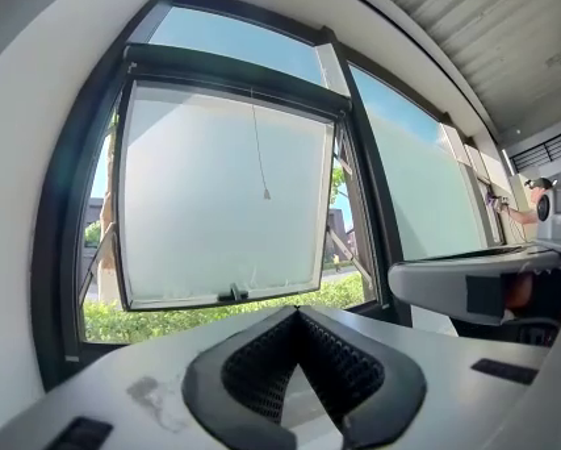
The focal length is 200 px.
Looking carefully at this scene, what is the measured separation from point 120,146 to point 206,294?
591mm

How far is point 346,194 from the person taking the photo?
0.779m

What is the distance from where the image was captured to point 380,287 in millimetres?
582

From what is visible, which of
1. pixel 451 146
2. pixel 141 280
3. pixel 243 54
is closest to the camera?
pixel 141 280

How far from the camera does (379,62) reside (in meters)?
1.130

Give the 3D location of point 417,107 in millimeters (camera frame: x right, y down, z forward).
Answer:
(1268, -1083, 1424)

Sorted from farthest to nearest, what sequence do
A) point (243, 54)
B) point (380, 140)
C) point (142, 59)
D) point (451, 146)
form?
point (451, 146) > point (380, 140) > point (243, 54) > point (142, 59)

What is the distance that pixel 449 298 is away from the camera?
0.252 feet

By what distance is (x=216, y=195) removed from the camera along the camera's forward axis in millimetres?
688

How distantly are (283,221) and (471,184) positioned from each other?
6.598 ft

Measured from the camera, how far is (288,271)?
0.862 metres

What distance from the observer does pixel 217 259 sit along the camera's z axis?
72.8 cm

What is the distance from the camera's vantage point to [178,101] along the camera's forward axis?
1.874 feet

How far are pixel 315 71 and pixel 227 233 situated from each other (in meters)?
0.959

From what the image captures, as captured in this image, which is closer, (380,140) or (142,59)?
(142,59)

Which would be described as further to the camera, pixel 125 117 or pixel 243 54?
pixel 243 54

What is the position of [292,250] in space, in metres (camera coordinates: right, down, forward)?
(0.050, 0.111, 0.853)

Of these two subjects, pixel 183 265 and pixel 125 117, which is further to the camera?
pixel 183 265

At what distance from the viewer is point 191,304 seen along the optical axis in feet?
2.249

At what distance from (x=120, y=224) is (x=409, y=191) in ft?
4.229

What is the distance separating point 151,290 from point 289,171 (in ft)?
2.272

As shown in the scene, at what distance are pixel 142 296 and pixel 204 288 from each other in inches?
9.07

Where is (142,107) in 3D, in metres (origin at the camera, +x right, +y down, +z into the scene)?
(-0.468, -0.382, 0.528)
